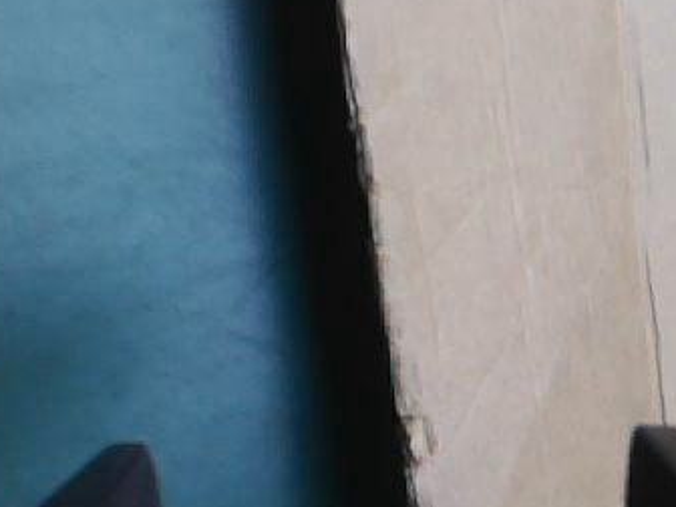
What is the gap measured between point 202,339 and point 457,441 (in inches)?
2.59

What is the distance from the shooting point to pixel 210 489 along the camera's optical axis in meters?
0.21

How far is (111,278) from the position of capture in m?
0.20

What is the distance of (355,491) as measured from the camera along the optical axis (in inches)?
8.92

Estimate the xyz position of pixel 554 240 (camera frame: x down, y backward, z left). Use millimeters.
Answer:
(-3, -251, -55)

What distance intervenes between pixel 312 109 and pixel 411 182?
2.7 centimetres

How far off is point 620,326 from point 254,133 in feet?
0.38

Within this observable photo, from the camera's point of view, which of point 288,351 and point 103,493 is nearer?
point 103,493

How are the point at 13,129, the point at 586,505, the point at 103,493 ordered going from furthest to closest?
the point at 586,505
the point at 13,129
the point at 103,493

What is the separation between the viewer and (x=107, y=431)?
0.654ft

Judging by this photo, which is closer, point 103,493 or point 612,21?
point 103,493

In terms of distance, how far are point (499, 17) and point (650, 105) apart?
2.17 inches

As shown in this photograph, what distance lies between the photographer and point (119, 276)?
0.20 m

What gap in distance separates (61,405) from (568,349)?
0.412 feet

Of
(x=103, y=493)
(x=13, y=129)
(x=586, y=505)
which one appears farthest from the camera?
(x=586, y=505)

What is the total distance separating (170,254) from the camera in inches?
8.05

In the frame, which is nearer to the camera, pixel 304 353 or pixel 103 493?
pixel 103 493

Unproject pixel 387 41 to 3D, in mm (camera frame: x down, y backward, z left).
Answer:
(-46, -216, -11)

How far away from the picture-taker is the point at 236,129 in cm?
21.0

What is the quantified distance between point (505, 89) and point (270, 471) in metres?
0.11

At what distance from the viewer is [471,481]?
0.23m

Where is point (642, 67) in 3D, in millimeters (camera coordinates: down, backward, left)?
(-50, -264, -82)

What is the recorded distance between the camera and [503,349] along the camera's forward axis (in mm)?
240
